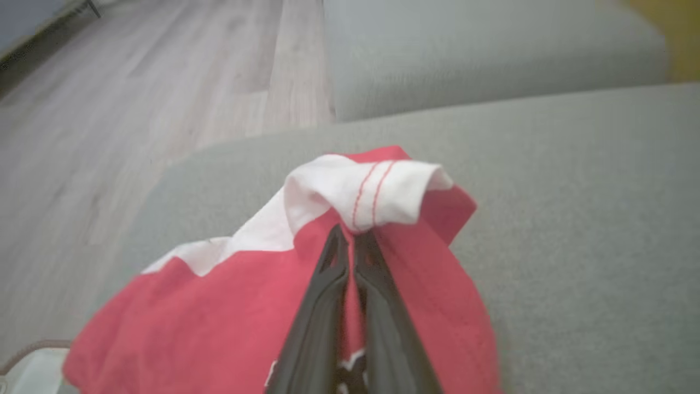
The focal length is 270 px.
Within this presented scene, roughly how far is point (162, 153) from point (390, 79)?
0.820 meters

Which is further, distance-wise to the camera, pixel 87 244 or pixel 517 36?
pixel 87 244

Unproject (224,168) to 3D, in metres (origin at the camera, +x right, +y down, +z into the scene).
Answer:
(-0.125, -0.040, 0.264)

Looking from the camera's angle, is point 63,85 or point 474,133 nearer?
point 474,133

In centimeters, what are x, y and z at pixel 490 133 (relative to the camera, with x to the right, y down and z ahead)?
(12.8, -6.9, 24.2)

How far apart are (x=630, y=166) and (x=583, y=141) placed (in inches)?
1.53

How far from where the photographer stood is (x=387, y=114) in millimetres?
416

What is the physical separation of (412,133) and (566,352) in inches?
7.83

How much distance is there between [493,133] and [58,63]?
91.18 inches

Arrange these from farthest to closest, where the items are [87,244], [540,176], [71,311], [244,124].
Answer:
1. [244,124]
2. [87,244]
3. [71,311]
4. [540,176]

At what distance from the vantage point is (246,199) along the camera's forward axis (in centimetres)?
23.0

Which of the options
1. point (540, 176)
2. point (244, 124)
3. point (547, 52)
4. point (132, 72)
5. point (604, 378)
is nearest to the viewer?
point (604, 378)

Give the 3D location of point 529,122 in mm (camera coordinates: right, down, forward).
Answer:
(168, -81, 246)

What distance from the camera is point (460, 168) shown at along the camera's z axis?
217mm

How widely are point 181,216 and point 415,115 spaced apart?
247mm

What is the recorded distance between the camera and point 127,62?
4.327 ft

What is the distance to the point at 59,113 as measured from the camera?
3.584ft

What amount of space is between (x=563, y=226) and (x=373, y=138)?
0.167 meters

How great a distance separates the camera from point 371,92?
41.4 centimetres

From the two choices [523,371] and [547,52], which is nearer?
[523,371]

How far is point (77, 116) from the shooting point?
1.062m

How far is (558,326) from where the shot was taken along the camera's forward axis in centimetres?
14.0

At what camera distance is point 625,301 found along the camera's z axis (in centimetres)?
14.2
